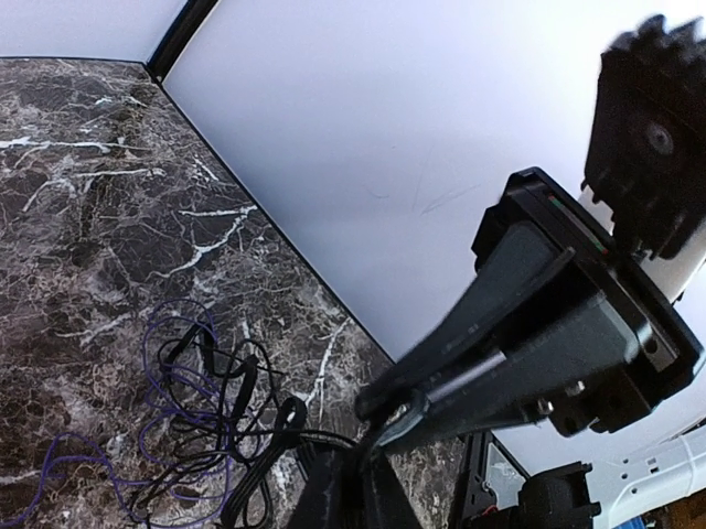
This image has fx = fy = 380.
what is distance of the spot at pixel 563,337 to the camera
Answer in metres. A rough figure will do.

I'd say 0.09 metres.

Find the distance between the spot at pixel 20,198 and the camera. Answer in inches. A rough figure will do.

Around 8 inches.

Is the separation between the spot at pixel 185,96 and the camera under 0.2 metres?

no

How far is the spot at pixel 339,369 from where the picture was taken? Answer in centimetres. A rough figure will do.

The depth is 38 centimetres.

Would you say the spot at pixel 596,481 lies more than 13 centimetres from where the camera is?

yes

